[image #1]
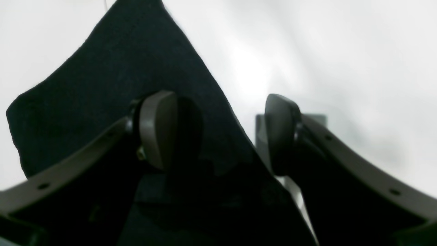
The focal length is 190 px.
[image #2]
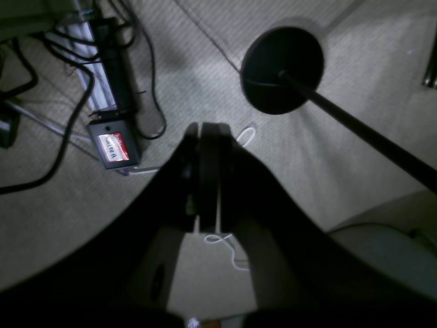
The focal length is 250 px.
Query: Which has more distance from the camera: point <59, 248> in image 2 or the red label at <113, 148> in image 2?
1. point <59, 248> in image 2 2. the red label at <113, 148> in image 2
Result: 1
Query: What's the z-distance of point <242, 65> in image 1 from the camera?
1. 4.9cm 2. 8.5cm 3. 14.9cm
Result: 3
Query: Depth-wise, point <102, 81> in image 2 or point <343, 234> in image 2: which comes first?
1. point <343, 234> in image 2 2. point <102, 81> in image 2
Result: 2
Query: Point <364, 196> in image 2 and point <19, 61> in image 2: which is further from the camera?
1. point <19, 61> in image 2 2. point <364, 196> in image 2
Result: 2
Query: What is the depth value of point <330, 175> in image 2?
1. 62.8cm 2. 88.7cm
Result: 2
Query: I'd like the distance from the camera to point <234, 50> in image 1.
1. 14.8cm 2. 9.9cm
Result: 1
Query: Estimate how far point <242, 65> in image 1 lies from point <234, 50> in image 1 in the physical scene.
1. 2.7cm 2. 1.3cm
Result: 2
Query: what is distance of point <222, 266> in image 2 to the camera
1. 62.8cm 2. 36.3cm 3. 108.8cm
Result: 3
